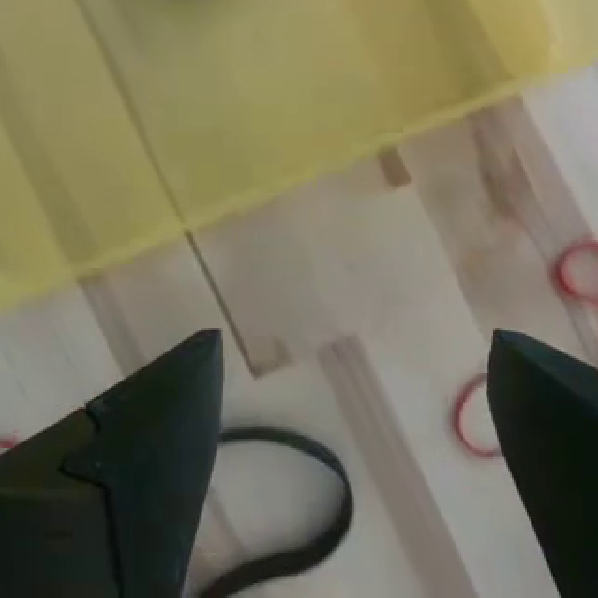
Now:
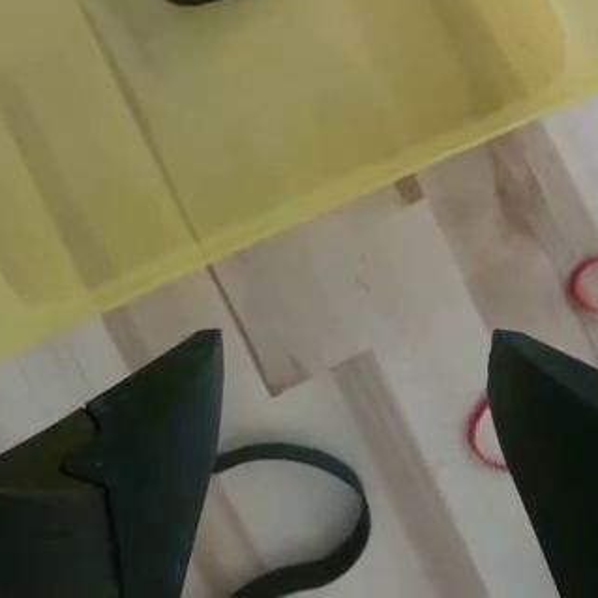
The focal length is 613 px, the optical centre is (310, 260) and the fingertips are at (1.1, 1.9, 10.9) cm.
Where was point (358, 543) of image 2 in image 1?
[341, 529]
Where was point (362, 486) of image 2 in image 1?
[345, 470]
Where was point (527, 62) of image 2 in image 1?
[510, 45]
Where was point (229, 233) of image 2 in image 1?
[212, 205]
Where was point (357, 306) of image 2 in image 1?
[343, 289]
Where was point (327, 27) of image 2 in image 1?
[316, 7]
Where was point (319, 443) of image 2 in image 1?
[302, 426]
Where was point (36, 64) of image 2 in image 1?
[24, 39]
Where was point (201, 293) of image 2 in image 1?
[182, 267]
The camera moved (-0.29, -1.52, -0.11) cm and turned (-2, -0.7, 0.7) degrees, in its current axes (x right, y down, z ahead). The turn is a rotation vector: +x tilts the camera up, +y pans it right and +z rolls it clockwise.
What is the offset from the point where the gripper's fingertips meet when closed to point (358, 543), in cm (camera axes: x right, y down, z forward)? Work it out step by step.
Match in image 1: (341, 529)
Lens distortion: small
With the camera's turn undone = (341, 529) rotated by (2, 0.7, -0.7) degrees = (351, 504)
Shift in y = 504 − 543 = -39 px
Pixels from centre = 504 − 260 = 244 px
Depth = (focal length × move down − pixels from centre × move ahead) / shift = (613 × (-1.52) − 244 × (-0.11)) / (-39) = (-931.76 − (-26.84)) / (-39) = -904.92 / (-39) = 23.2 cm
Right of the camera = (x − centre x) × depth / focal length = (358 − 310) × 23.2 / 613 = 1.8 cm
Down from the camera = (y − centre y) × depth / focal length = (543 − 260) × 23.2 / 613 = 10.7 cm
Offset = (right, down, depth) − fingertips = (1.8, 10.7, 23.2) − (1.1, 1.9, 10.9) = (0.7, 8.8, 12.3) cm
If I closed now, would that point be between the fingertips? no
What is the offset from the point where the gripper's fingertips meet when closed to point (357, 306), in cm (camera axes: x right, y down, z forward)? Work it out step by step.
Match in image 1: (343, 289)
Lens distortion: small
With the camera's turn undone = (343, 289) rotated by (2, 0.7, -0.7) degrees = (351, 267)
Shift in y = 267 − 306 = -39 px
Pixels from centre = 267 − 260 = 7 px
Depth = (focal length × move down − pixels from centre × move ahead) / shift = (613 × (-1.52) − 7 × (-0.11)) / (-39) = (-931.76 − (-0.77)) / (-39) = -930.99 / (-39) = 23.9 cm
Right of the camera = (x − centre x) × depth / focal length = (357 − 310) × 23.9 / 613 = 1.8 cm
Down from the camera = (y − centre y) × depth / focal length = (306 − 260) × 23.9 / 613 = 1.8 cm
Offset = (right, down, depth) − fingertips = (1.8, 1.8, 23.9) − (1.1, 1.9, 10.9) = (0.7, -0.1, 13.0) cm
If I closed now, would that point be between the fingertips? no
